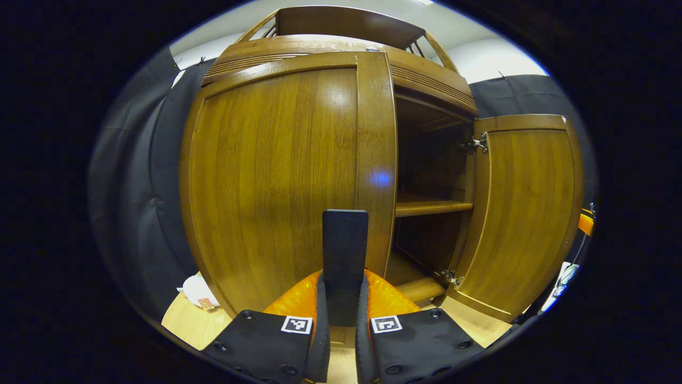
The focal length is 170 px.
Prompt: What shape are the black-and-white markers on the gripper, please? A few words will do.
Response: Roughly square and flat

Prompt: How much further away from here is the surface at (480, 176) than the surface at (291, 273)? In inches, please. Use a full sentence.
Response: From the viewpoint, the surface at (480, 176) is farther than the surface at (291, 273) by approximately 4 in.

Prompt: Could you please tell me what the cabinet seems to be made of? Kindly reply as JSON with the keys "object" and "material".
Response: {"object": "cabinet", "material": "wood"}

Prompt: Could you estimate how far the shelf near (432, 206) is from the camera? In inches, please. Use a full sentence.
Response: The estimated depth of the shelf near (432, 206) from the camera is 12 in.

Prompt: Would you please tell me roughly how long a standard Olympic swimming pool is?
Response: A standard Olympic swimming pool is 50 metres long.

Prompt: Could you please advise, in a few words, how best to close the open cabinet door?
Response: Push it gently, minding fingers

Prompt: Estimate the true distance between the surface at (480, 176) and the shelf near (432, 206). In inches, please. Use a full sentence.
Response: The shelf near (432, 206) lies at a distance from the surface at (480, 176) of about 5 in.

